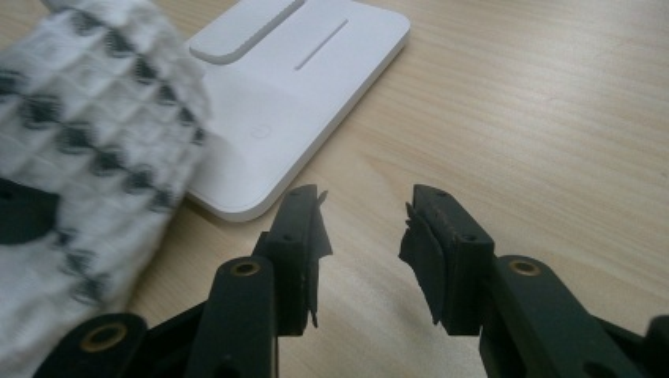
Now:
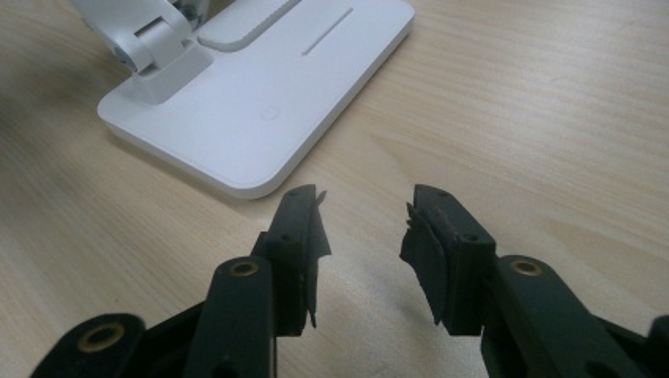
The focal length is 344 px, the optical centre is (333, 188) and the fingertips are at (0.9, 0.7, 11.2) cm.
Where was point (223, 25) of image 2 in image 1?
[215, 37]
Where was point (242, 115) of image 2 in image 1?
[233, 134]
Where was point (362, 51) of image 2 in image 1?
[356, 66]
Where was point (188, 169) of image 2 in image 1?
[178, 191]
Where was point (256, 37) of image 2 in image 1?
[248, 49]
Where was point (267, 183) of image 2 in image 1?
[257, 206]
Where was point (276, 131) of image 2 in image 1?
[267, 151]
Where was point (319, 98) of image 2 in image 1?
[311, 116]
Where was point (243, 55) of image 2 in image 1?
[235, 69]
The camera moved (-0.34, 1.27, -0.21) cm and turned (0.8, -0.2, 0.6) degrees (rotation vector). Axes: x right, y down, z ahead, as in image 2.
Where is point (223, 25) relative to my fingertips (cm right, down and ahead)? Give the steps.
Same point in image 1: (215, 37)
Lens distortion: small
Corrected for the turn = (215, 37) rotated by (-0.8, 0.2, -0.6) degrees = (216, 44)
Disparity in y = 44 - 25 = 19 px
Pixels from centre = 44 - 188 = -144 px
Depth = (focal length × move down - pixels from centre × move ahead) / disparity = (344 × 1.27 - (-144) × (-0.21)) / 19 = (436.88 - 30.24) / 19 = 406.64 / 19 = 21.4 cm
Right of the camera = (x - centre x) × depth / focal length = (223 - 333) × 21.4 / 344 = -6.8 cm
Down from the camera = (y - centre y) × depth / focal length = (25 - 188) × 21.4 / 344 = -10.1 cm
From the fingertips = (right, down, depth) - fingertips = (-6.8, -10.1, 21.4) - (0.9, 0.7, 11.2) = (-7.7, -10.8, 10.2) cm
Is that point where the fingertips would close? no
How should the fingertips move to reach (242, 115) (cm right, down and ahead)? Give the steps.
Same point in image 1: (233, 134)
Lens distortion: small
Corrected for the turn = (233, 134) rotated by (-0.8, 0.2, -0.6) degrees = (234, 140)
Disparity in y = 140 - 115 = 25 px
Pixels from centre = 140 - 188 = -48 px
Depth = (focal length × move down - pixels from centre × move ahead) / disparity = (344 × 1.27 - (-48) × (-0.21)) / 25 = (436.88 - 10.08) / 25 = 426.8 / 25 = 17.1 cm
Right of the camera = (x - centre x) × depth / focal length = (242 - 333) × 17.1 / 344 = -4.5 cm
Down from the camera = (y - centre y) × depth / focal length = (115 - 188) × 17.1 / 344 = -3.6 cm
From the fingertips = (right, down, depth) - fingertips = (-4.5, -3.6, 17.1) - (0.9, 0.7, 11.2) = (-5.4, -4.3, 5.9) cm
Is that point where the fingertips would close? no
